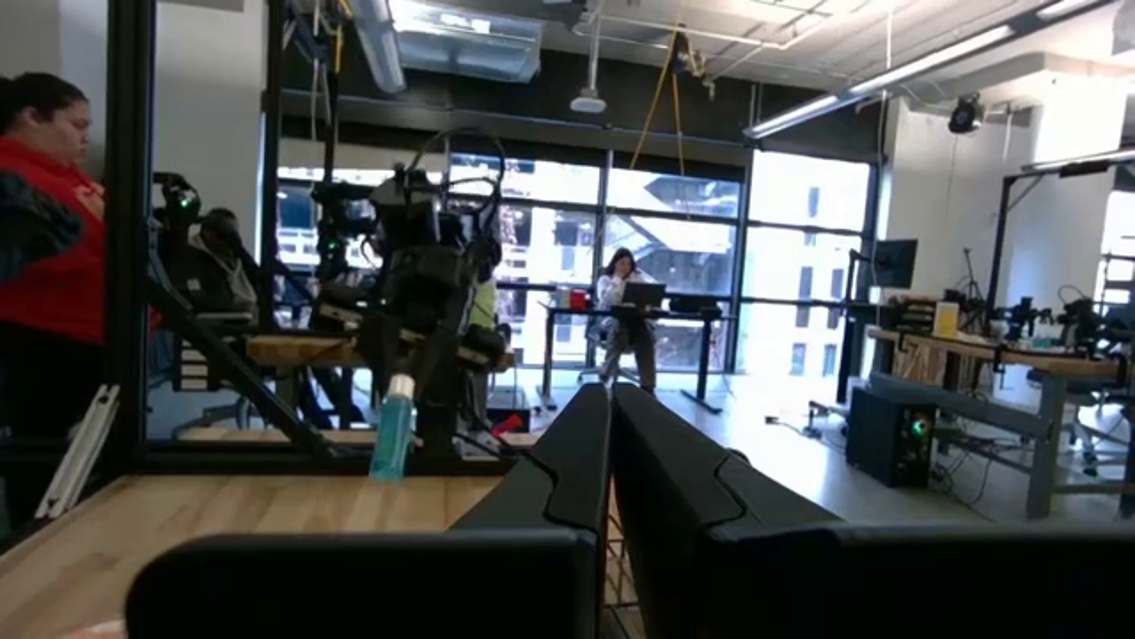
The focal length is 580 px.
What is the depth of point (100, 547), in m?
0.508
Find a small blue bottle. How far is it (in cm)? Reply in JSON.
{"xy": [396, 416], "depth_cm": 50.1}
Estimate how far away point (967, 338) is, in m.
3.086
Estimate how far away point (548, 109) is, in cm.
452.7
